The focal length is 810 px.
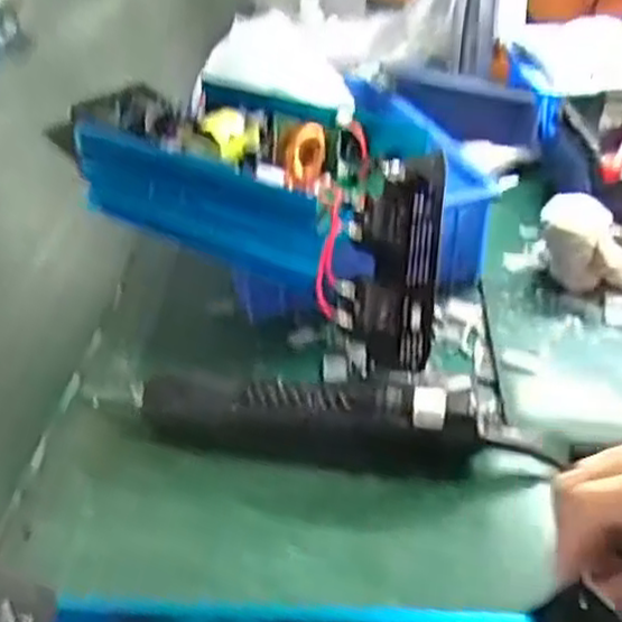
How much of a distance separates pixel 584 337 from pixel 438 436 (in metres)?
0.18

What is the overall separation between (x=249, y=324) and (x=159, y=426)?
0.431ft

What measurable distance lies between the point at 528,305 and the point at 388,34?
0.46 metres

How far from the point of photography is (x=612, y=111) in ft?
2.31

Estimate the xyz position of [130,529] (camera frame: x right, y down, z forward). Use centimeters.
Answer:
(-9.6, 11.6, 42.7)

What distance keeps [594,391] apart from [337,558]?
0.24m

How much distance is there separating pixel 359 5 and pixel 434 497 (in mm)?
860

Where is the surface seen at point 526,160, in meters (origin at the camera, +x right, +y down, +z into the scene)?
(0.195, -0.136, 0.742)

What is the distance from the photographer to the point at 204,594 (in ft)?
1.32

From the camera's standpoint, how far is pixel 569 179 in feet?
2.44

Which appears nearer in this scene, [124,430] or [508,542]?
[508,542]

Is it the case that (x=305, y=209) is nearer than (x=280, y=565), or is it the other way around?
(x=280, y=565)

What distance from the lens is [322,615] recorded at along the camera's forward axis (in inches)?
12.64

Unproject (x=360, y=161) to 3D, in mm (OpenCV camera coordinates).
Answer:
(34, -105, 569)

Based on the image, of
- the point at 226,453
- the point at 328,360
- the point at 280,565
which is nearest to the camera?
the point at 280,565

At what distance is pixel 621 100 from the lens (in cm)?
69.9

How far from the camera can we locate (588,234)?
1.910 ft

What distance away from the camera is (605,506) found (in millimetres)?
329

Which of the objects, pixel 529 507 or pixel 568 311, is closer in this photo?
pixel 529 507

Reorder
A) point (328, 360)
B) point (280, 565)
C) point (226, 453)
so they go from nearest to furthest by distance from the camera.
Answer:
1. point (280, 565)
2. point (226, 453)
3. point (328, 360)

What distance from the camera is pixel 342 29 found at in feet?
2.93

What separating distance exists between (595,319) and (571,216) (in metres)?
0.08

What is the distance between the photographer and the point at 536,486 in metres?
0.45
